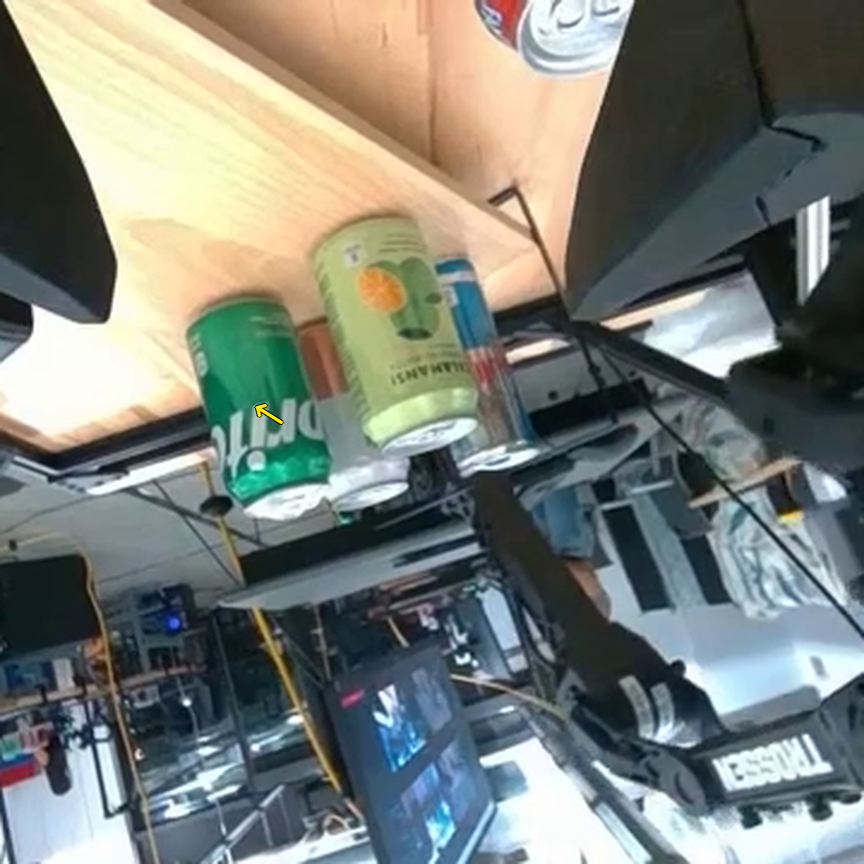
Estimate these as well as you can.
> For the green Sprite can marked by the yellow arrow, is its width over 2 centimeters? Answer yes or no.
Yes
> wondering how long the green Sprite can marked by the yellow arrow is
13.5 centimeters
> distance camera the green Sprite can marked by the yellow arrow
44.6 centimeters
